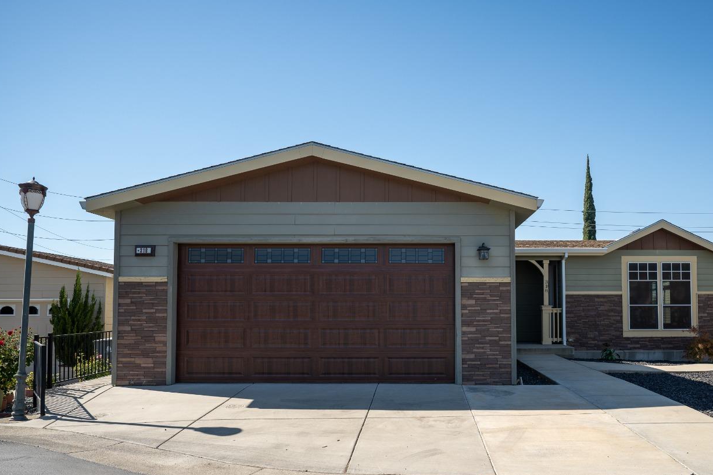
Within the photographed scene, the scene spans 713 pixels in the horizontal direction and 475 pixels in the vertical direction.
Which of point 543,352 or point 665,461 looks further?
point 543,352

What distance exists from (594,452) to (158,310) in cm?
791

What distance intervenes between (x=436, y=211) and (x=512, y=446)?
5.13m

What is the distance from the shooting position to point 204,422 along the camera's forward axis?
26.9ft

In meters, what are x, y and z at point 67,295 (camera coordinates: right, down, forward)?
(-8.52, 1.73, 17.57)

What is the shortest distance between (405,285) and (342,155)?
106 inches

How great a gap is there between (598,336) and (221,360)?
10.9 m

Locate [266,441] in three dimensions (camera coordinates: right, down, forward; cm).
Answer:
(-111, 252, 722)

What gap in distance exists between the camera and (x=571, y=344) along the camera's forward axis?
54.3 ft

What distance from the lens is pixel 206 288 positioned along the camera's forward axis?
11254mm

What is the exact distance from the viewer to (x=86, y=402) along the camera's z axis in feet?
31.8

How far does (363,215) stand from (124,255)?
4579mm

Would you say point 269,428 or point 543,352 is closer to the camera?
point 269,428

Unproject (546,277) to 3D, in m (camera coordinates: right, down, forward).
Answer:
(5.54, 1.16, 16.96)

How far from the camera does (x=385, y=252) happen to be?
11149mm

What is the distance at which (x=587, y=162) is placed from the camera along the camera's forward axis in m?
39.6

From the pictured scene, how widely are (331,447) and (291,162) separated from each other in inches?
227

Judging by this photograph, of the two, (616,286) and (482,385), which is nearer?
(482,385)

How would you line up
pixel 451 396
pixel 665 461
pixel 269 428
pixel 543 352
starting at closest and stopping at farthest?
1. pixel 665 461
2. pixel 269 428
3. pixel 451 396
4. pixel 543 352

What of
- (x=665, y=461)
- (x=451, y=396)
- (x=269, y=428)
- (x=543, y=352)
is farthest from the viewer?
(x=543, y=352)

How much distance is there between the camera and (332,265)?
36.5ft

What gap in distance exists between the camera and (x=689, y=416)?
811 centimetres

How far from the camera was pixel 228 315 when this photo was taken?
11.2 metres
